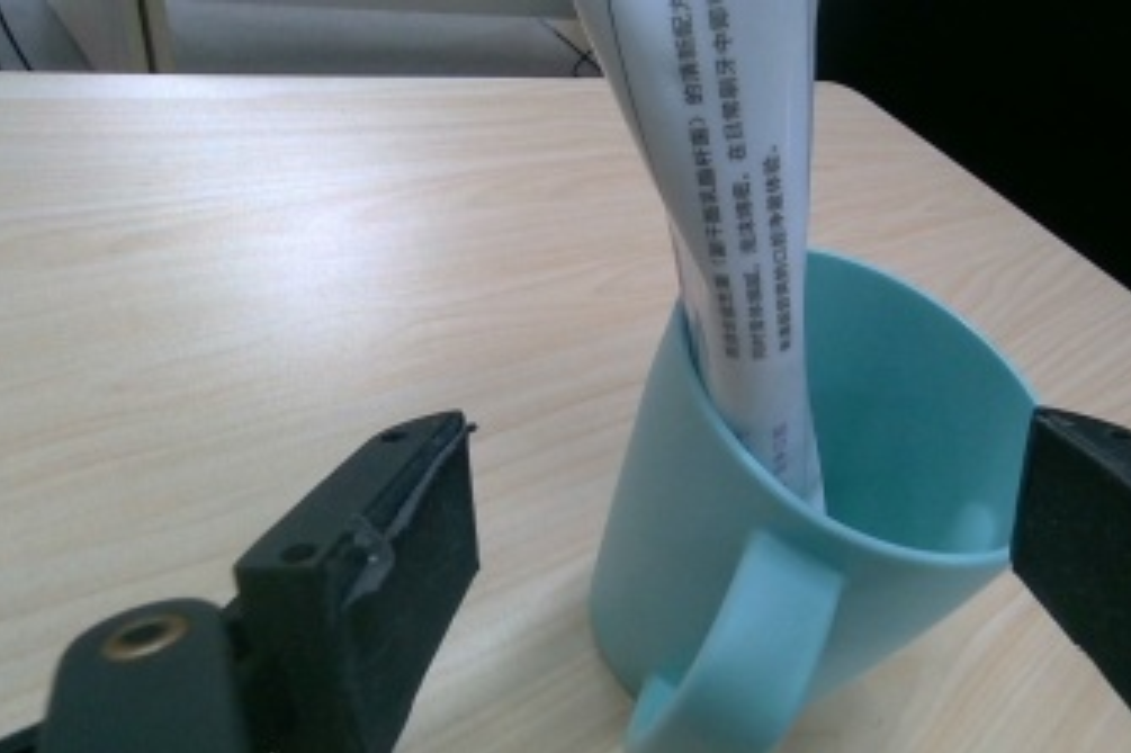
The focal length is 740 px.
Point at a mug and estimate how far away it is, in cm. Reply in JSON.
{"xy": [761, 595], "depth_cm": 11.4}
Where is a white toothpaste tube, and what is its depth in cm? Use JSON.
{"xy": [707, 59], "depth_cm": 8.5}
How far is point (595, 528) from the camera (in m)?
0.224
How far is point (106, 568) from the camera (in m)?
0.170
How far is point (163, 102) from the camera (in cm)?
29.6
